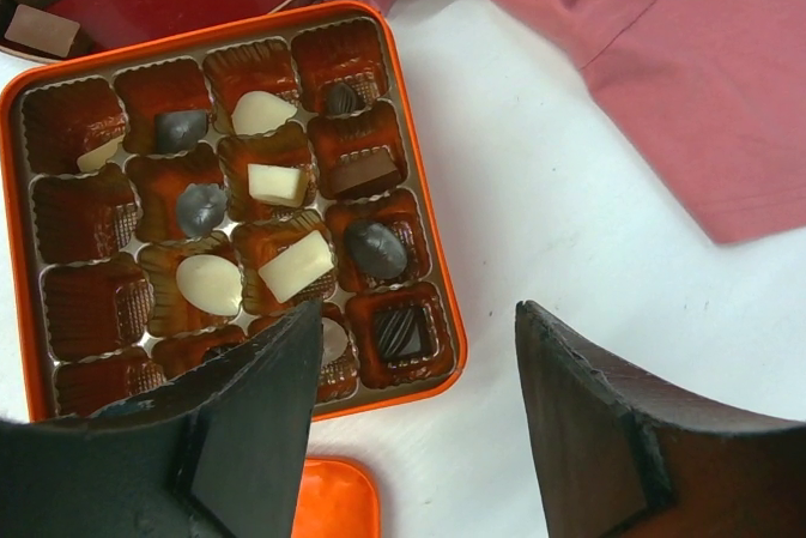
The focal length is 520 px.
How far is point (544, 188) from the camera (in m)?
0.284
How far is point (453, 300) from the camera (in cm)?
22.0
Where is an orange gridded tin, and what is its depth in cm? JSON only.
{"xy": [116, 333], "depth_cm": 26.4}
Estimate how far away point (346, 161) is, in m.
0.269
